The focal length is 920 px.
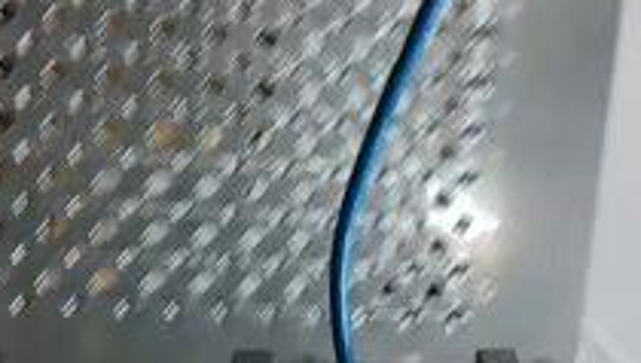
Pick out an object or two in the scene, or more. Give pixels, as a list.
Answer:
- blue cable (352,205)

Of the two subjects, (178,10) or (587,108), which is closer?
(178,10)

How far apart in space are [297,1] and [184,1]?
0.045 meters

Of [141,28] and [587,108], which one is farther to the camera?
[587,108]

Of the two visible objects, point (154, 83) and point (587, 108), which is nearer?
point (154, 83)

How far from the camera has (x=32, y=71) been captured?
1.204ft

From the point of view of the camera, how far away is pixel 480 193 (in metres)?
0.396

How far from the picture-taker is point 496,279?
15.71 inches

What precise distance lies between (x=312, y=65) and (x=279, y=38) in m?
0.017

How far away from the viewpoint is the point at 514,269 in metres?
0.400

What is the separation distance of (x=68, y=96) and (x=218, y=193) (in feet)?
0.225

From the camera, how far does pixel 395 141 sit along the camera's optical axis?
389 mm

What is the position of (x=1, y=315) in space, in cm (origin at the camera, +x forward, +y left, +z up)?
(37.0, 12.7, -5.4)

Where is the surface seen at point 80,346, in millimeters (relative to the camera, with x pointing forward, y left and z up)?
(375, 98, -67)

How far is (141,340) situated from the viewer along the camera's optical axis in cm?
37.9

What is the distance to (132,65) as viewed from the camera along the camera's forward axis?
14.66 inches

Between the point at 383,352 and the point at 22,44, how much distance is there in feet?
0.627

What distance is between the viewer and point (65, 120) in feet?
1.215
